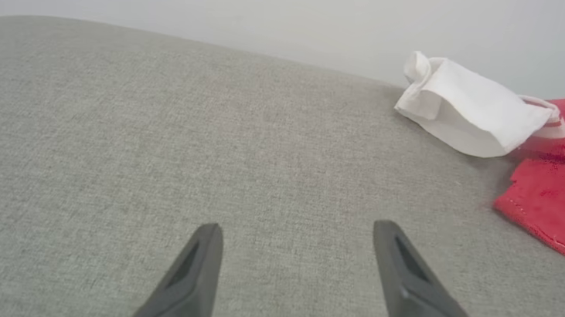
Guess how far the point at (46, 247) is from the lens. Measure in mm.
178 mm

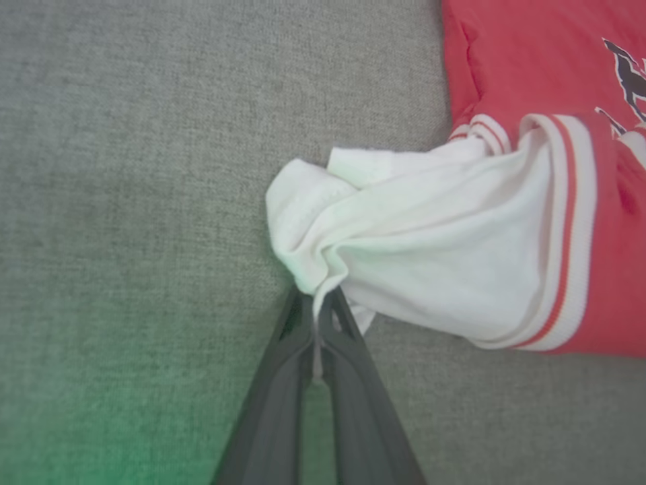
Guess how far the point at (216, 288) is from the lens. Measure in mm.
88 mm

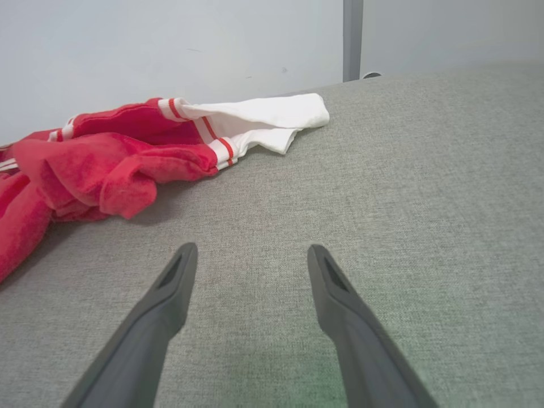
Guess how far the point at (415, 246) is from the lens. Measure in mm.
157 mm

